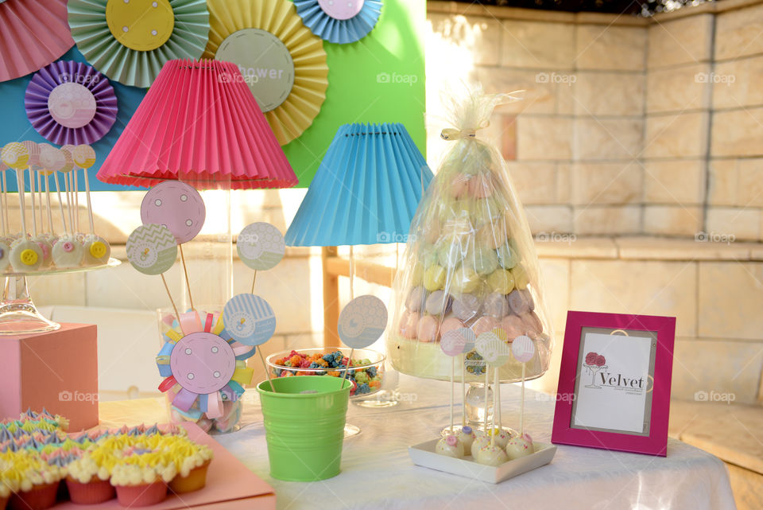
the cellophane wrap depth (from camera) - 5.5 ft
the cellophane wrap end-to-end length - 1.5 ft
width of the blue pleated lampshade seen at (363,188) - 0.9 ft
